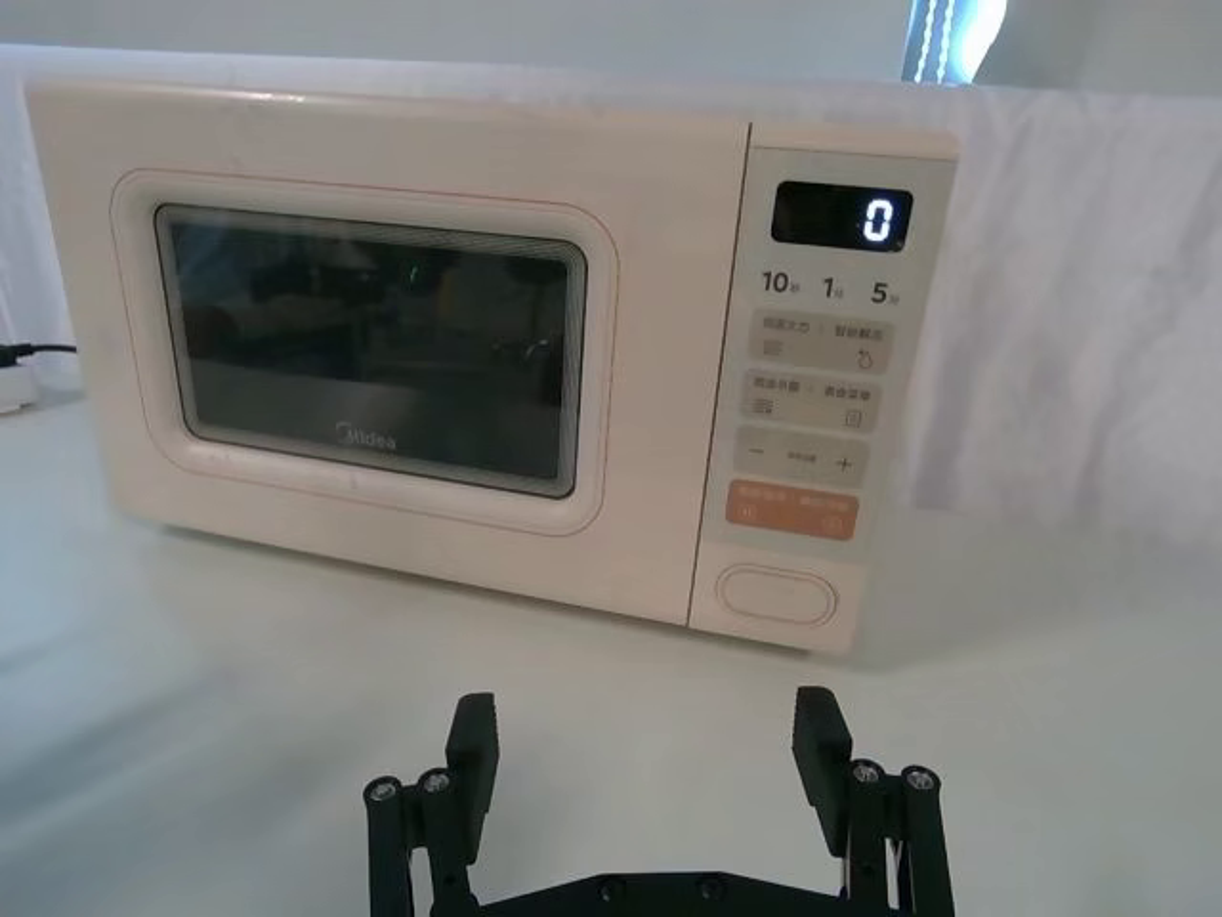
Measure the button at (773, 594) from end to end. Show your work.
Real span ~ 5.7 cm
Opposite edges: (716, 585), (835, 604)
Apparent span = sqrt((835 - 716)**2 + (604 - 585)**2) = 121 px
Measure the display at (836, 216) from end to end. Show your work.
Real span ~ 5.2 cm
Opposite edges: (775, 211), (908, 222)
Apparent span = sqrt((908 - 775)**2 + (222 - 211)**2) = 133 px
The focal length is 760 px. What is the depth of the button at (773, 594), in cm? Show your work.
Depth = focal length * real span / apparent span = 760 * 5.7 / 121 = 35.8 cm
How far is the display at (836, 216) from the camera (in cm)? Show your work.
Depth = focal length * real span / apparent span = 760 * 5.2 / 133 = 29.7 cm
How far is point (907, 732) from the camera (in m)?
0.35
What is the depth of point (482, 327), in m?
0.36
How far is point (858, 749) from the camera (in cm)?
33.2
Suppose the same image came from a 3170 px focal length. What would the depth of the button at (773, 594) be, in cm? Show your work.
Depth = focal length * real span / apparent span = 3170 * 5.7 / 121 = 149.3 cm
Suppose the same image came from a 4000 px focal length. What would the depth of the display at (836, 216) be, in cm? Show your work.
Depth = focal length * real span / apparent span = 4000 * 5.2 / 133 = 156.4 cm
